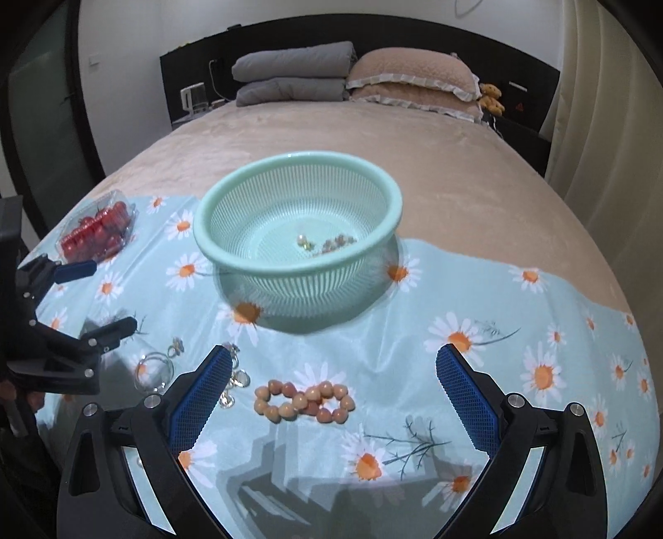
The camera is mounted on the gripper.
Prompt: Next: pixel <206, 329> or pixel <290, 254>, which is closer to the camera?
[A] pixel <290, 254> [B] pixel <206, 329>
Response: B

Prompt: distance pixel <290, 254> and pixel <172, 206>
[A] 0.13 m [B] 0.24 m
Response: B

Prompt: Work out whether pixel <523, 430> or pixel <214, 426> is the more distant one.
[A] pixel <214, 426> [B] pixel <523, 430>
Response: A

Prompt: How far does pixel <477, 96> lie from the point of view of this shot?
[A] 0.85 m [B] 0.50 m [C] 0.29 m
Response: A

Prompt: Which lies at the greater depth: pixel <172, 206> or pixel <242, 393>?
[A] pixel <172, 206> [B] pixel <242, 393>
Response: A

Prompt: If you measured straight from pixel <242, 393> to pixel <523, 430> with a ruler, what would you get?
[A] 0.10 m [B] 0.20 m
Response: B

